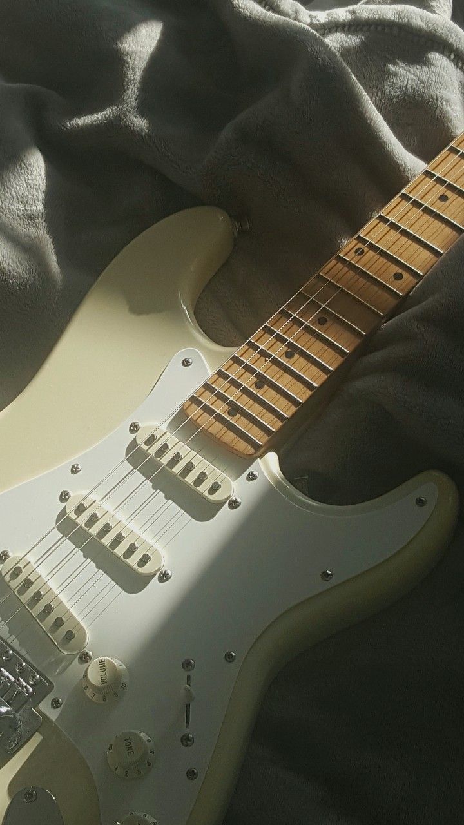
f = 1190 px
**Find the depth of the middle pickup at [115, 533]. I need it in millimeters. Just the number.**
742

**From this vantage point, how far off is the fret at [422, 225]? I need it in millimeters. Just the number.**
839

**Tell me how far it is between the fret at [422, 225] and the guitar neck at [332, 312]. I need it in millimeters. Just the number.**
94

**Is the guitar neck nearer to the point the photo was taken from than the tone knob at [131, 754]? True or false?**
false

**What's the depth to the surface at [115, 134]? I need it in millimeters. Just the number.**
879

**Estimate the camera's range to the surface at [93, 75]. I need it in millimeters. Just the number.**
901

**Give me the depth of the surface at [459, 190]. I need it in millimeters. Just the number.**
851

